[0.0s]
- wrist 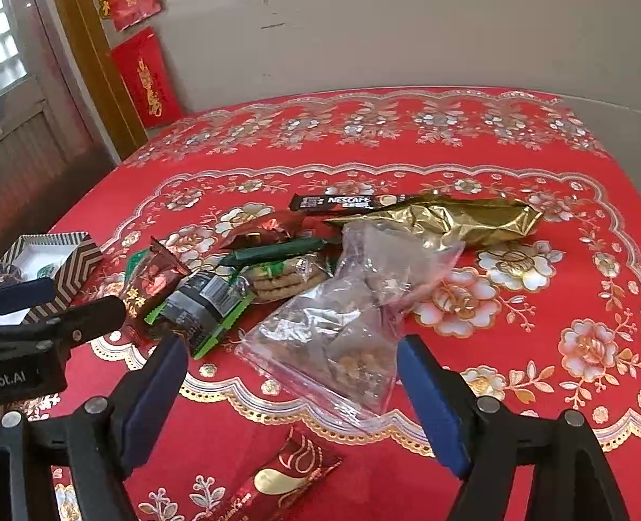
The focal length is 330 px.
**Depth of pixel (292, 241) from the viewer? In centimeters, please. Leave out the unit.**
23.2

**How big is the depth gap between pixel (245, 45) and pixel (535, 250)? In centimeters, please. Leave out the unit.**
33.5

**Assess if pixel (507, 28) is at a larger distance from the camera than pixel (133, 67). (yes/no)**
no

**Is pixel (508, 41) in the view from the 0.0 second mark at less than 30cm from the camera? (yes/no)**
no

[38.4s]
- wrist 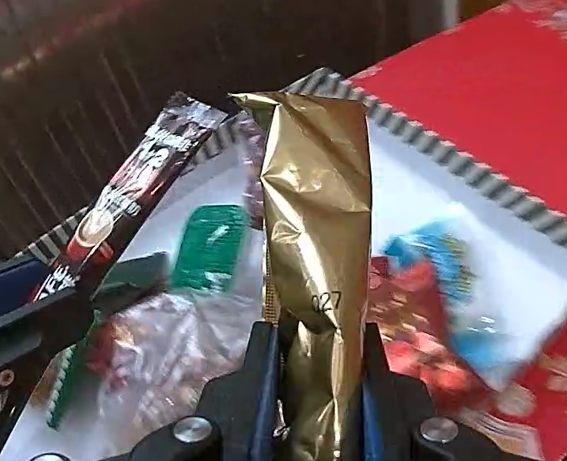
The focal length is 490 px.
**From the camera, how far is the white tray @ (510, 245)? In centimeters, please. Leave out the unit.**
24.0

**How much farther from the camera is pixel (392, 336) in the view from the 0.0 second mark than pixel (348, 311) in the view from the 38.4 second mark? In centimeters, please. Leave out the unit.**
7.2

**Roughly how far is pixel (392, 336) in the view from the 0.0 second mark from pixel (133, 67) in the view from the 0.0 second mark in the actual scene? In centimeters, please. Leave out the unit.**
85.8

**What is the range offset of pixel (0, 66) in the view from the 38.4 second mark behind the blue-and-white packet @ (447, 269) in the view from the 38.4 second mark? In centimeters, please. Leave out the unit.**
18.8

